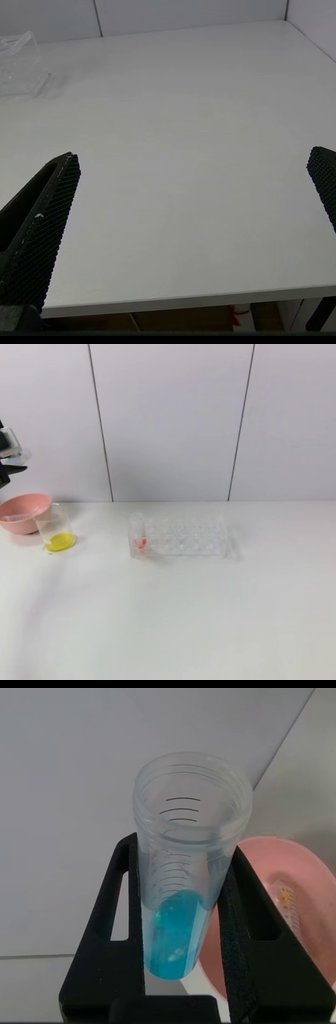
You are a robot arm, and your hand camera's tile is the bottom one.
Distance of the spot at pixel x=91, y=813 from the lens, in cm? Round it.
29

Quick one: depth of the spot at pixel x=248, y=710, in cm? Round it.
31

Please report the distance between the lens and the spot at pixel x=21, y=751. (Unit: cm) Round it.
23

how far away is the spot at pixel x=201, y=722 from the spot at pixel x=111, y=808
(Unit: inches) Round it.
5

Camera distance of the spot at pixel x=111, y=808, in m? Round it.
0.30

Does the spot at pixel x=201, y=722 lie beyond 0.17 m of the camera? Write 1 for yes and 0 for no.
1

